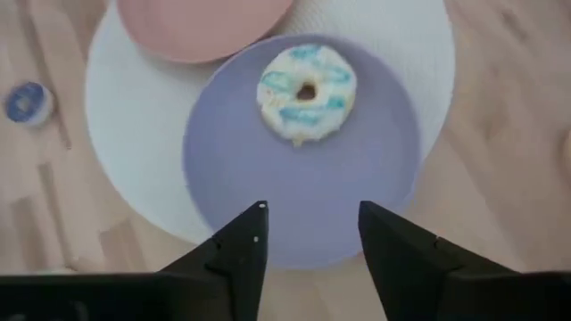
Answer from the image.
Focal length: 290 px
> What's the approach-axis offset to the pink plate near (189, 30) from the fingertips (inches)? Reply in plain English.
Close to 9 inches.
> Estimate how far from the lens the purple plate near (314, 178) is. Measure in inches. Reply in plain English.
The depth is 10 inches.
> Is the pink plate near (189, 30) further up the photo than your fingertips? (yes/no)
Yes.
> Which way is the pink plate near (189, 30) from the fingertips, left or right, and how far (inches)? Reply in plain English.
4 inches to the left, approximately.
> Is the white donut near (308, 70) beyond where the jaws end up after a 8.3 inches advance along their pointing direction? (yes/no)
No.
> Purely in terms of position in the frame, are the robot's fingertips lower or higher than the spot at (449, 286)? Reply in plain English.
The robot's fingertips are higher in the frame.
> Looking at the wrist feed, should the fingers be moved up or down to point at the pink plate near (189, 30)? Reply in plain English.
Go up.
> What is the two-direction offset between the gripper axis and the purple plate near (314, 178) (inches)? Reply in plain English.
Move the gripper 1 inch to the right and 2 inches down.
